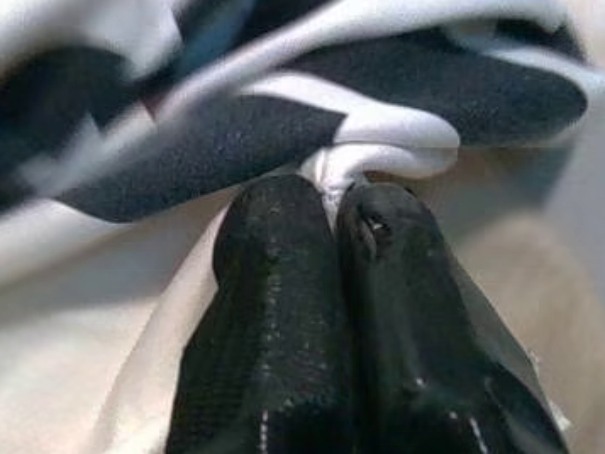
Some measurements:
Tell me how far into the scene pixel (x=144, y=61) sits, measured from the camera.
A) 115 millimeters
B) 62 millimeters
A
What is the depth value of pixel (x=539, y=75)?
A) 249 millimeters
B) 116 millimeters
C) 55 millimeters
B
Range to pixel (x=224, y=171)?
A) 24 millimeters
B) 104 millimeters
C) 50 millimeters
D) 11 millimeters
B
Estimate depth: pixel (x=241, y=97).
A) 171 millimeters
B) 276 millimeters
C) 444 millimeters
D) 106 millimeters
D
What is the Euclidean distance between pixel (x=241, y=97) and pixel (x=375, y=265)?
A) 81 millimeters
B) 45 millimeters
B
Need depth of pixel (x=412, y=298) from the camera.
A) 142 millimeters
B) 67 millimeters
B
